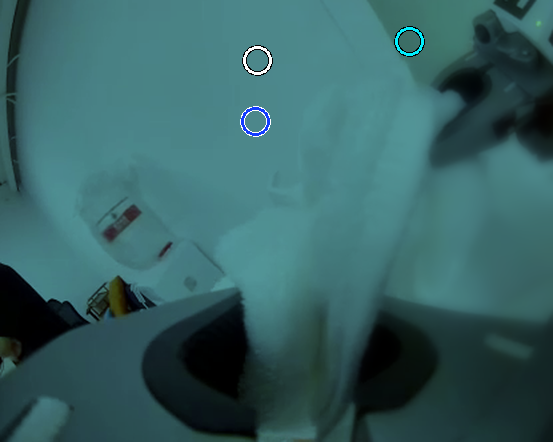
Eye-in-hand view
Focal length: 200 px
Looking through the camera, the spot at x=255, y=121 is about 21 inches away.
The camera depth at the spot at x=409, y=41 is 15 inches.
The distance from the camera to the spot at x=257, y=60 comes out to 16 inches.
